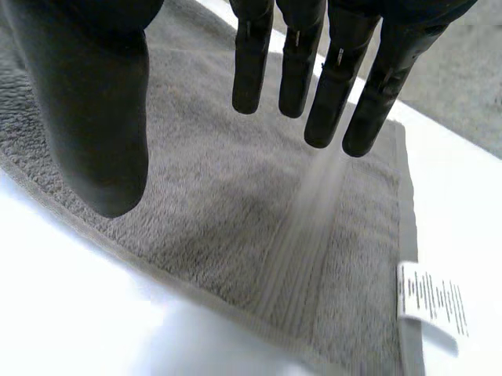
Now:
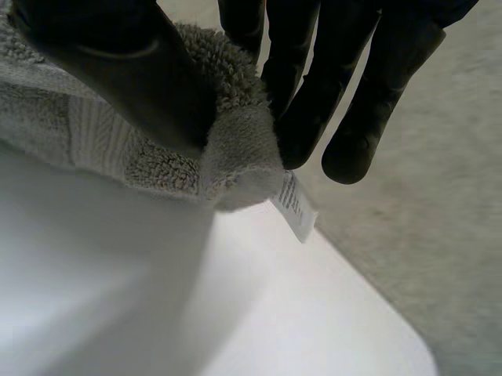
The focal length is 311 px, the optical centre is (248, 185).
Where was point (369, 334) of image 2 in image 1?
out of view
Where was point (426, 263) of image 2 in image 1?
out of view
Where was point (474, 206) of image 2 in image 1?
out of view
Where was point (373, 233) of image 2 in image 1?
out of view
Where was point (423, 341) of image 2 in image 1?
out of view
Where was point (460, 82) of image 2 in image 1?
out of view
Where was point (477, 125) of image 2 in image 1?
out of view
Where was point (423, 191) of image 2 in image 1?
out of view
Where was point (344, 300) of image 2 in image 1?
out of view
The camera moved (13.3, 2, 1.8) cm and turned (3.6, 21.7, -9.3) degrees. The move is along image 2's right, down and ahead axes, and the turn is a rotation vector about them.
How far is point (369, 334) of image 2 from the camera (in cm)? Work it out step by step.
Match in image 1: out of view, so can't triangulate
Depth ≈ 45.1 cm
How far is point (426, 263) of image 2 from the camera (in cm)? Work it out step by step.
Match in image 1: out of view, so can't triangulate
Depth ≈ 54.6 cm
